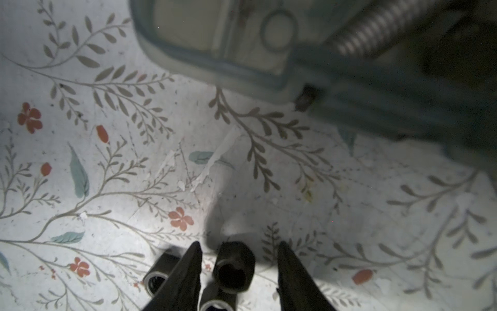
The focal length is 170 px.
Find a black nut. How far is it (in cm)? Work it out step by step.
Location: (235, 262)
Opposite edges: (216, 262), (253, 273)
Size in pixels = √((253 - 216)² + (273 - 262)²) = 39 px
True size ≈ 2.1 cm
Distance = focal length · true size / size in pixels = 170 · 2.1 / 39 = 9.2 cm
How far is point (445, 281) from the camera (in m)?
0.09
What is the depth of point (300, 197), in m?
0.09
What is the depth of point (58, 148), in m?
0.10
